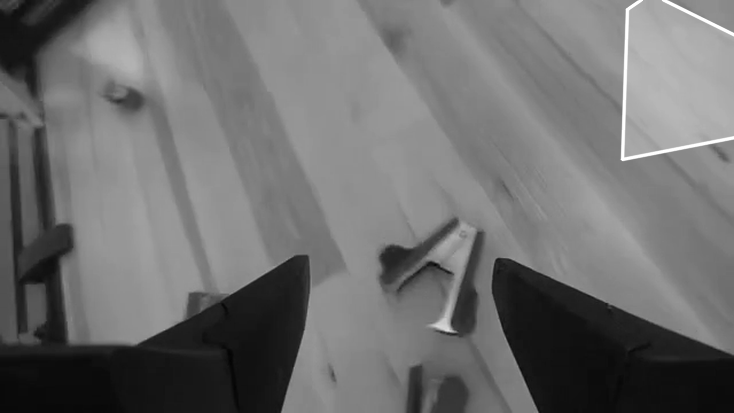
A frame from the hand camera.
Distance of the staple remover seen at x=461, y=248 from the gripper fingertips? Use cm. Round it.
Approximately 8 cm
